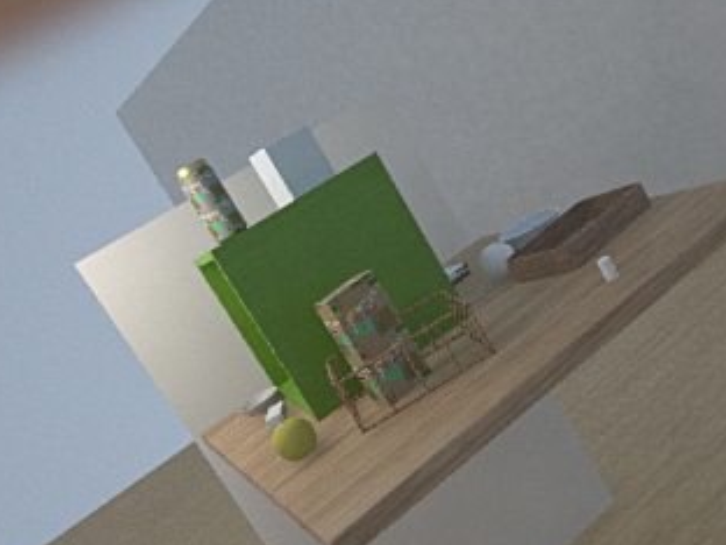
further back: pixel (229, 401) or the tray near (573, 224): Pixel (229, 401)
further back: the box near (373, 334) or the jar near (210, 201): The jar
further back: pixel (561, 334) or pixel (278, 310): Pixel (278, 310)
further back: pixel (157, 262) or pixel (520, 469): Pixel (520, 469)
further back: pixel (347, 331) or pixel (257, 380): Pixel (257, 380)
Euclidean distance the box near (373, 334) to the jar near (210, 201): 0.45m
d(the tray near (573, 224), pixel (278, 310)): 0.57m
